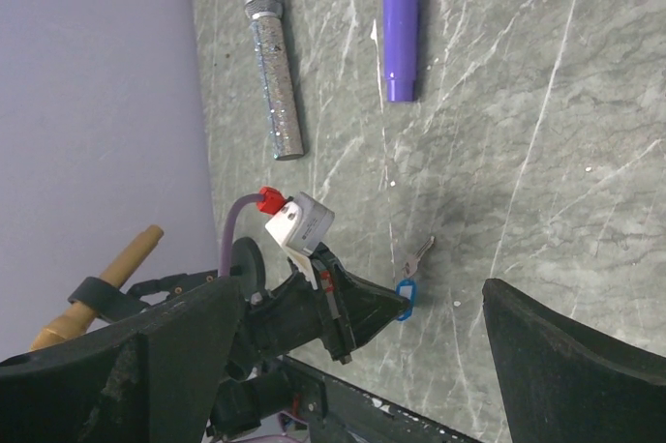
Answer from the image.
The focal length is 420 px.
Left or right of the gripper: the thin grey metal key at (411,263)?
The thin grey metal key at (411,263)? right.
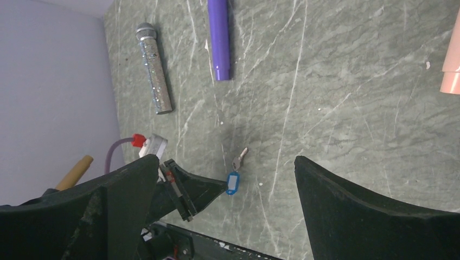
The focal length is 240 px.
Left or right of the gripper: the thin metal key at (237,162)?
The thin metal key at (237,162)? right.
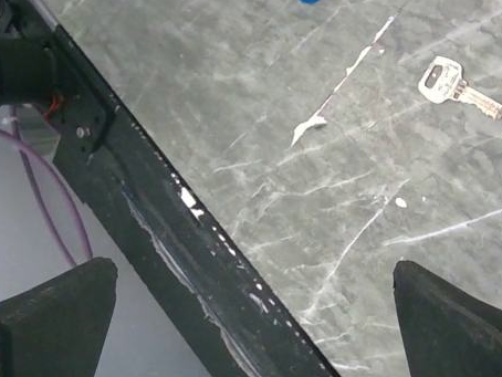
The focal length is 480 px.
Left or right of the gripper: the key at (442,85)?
The key at (442,85)? right.
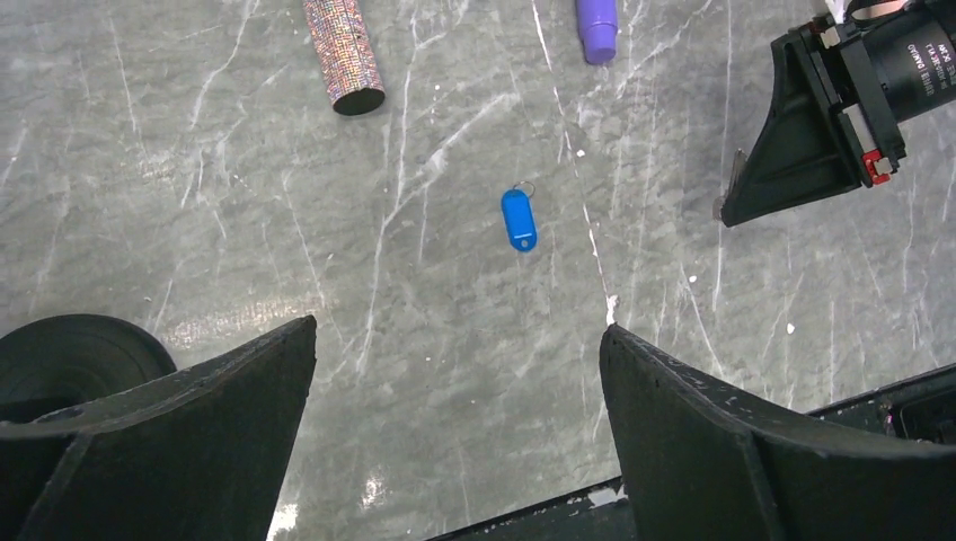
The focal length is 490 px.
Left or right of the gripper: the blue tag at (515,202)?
The blue tag at (515,202)? right.
